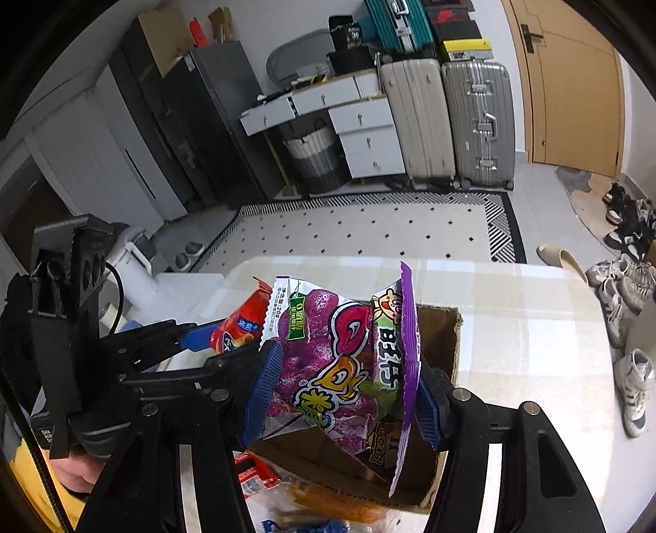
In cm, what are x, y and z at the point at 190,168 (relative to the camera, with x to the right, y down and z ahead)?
(-154.3, -119.6, 206.1)

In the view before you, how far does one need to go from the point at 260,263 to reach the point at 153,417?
0.518 meters

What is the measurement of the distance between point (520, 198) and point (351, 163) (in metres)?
1.095

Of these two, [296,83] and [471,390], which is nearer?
[471,390]

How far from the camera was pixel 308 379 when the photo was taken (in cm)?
10.8

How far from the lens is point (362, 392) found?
0.329 ft

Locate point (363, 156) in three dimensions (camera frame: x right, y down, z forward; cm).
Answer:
(14.8, -81.8, 145.7)

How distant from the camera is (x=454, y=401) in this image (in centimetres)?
7.0

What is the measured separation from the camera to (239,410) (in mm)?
68

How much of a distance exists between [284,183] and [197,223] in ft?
3.735

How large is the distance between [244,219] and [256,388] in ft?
7.111

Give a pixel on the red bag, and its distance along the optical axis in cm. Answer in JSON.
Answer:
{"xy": [242, 324], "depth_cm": 19.1}

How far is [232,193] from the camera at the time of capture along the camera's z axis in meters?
2.146

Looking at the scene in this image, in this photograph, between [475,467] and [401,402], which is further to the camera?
[401,402]

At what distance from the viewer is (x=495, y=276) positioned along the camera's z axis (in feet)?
1.087

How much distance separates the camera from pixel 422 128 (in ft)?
3.765

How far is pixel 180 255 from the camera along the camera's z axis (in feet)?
5.933
